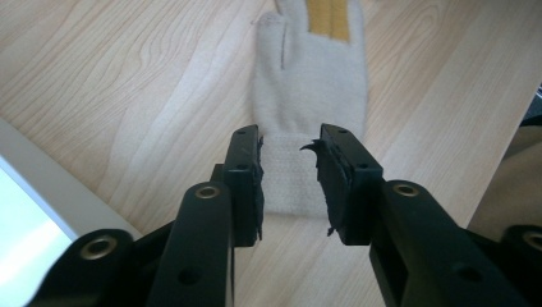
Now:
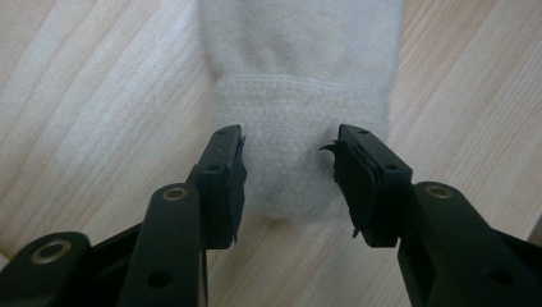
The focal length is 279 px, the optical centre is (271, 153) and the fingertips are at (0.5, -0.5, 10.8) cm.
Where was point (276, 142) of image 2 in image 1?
[298, 169]
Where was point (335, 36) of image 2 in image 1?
[329, 114]
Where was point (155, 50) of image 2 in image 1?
[224, 120]
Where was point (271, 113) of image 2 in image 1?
[294, 154]
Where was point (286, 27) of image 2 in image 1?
[302, 109]
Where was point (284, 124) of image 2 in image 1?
[302, 159]
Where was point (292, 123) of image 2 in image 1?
[306, 159]
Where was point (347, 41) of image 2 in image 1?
[335, 116]
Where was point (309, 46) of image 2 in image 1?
[315, 119]
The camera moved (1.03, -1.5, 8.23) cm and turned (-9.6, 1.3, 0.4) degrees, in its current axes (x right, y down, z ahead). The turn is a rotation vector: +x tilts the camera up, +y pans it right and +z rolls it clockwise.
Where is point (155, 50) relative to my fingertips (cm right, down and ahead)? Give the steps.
In image 1: (224, 120)
Lens distortion: small
Corrected for the turn = (224, 120) rotated by (9.6, -1.3, -0.4) degrees = (215, 71)
Disparity in x = 215 - 155 = 60 px
Pixels from centre = 215 - 271 = -56 px
Depth = (focal length * move right - pixels from centre * move ahead) / disparity = (279 * 1.03 - (-56) * 8.23) / 60 = (287.37 - (-460.88)) / 60 = 748.25 / 60 = 12.5 cm
Right of the camera = (x - centre x) * depth / focal length = (155 - 271) * 12.5 / 279 = -5.2 cm
Down from the camera = (y - centre y) * depth / focal length = (50 - 153) * 12.5 / 279 = -4.6 cm
Offset = (right, down, depth) - fingertips = (-5.2, -4.6, 12.5) - (0.5, -0.5, 10.8) = (-5.7, -4.1, 1.7) cm
Between the fingers? no
